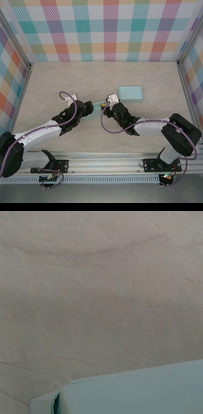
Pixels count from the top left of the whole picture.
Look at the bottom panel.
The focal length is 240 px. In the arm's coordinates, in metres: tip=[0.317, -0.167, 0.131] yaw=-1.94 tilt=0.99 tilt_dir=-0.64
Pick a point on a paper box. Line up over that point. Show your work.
Paper box: at (167, 396)
Where the gripper would land: (50, 395)
Error right in the image ≈ 0.043 m
Error up in the image ≈ -0.005 m
Image right, in the arm's axes = (cos(yaw), sin(yaw)) = (cos(-1.94), sin(-1.94)) = (-0.361, -0.933)
Image up, in the arm's axes = (-sin(yaw), cos(yaw)) = (0.933, -0.361)
Move = error right × image right + error up × image up = 0.043 × (-0.361, -0.933) + (-0.005) × (0.933, -0.361) = (-0.020, -0.038) m
New position = tip + move = (0.317, -0.167) + (-0.020, -0.038) = (0.297, -0.205) m
Distance to move = √((-0.020)² + (-0.038)²) = 0.043 m
Lined up to begin with (within 0.02 m)? 0.043 ≥ 0.02, so no
